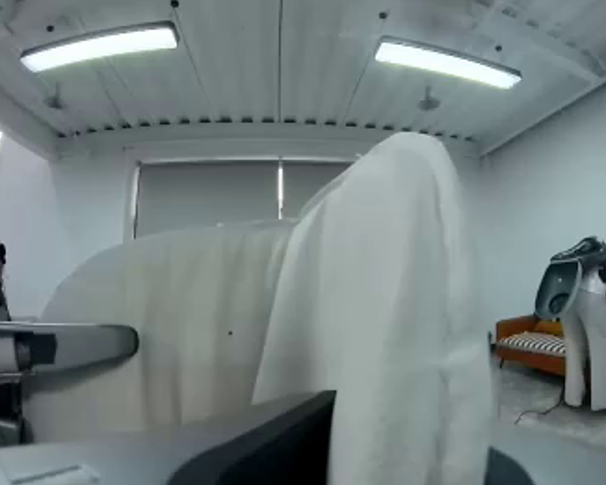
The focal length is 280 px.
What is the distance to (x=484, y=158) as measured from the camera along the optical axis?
3.227 meters

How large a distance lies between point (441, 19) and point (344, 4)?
674mm

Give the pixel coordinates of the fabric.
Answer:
(391, 327)

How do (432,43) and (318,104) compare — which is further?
(318,104)

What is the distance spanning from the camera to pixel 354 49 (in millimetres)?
1940

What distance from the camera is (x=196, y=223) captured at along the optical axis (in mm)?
3190

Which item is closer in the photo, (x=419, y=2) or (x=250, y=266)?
(x=250, y=266)

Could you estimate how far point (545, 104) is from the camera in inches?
80.74

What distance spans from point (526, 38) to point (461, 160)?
6.651ft

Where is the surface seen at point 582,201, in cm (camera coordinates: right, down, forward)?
(257.6, -43.9, 182.6)

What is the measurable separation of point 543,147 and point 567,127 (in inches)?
14.36

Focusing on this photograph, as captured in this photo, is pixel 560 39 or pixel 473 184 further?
pixel 473 184

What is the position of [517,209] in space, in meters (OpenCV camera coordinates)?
(2.495, -0.436, 2.695)

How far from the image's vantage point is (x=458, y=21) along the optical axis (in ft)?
4.441

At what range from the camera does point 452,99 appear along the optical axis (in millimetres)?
2422

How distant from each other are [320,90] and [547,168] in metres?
2.485

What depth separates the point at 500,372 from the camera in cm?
222.8

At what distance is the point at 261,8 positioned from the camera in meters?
1.599
